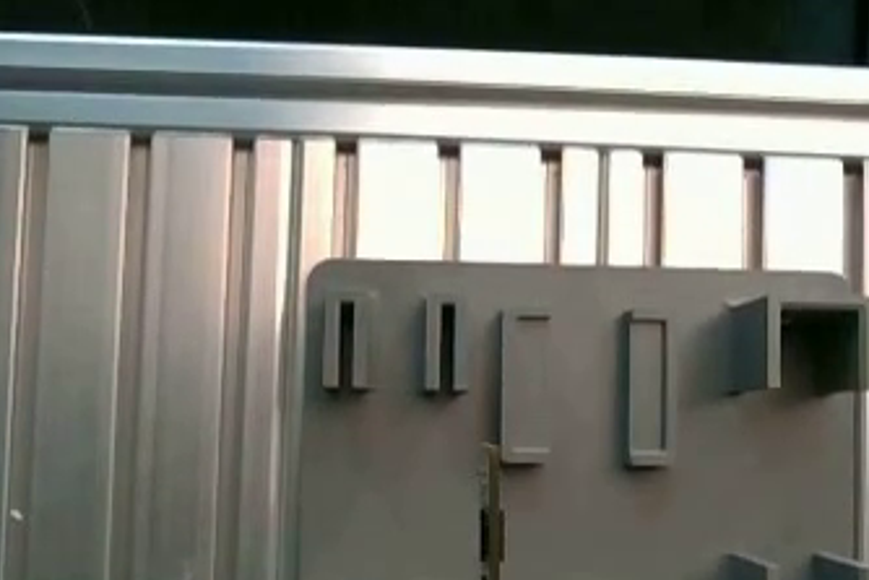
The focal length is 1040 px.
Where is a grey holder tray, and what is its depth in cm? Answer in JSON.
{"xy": [584, 521], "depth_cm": 38.3}
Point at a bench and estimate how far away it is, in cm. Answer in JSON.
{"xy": [63, 521], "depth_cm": 38.3}
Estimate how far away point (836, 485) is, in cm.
38.8
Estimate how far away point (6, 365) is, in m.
0.385
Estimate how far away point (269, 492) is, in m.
0.386
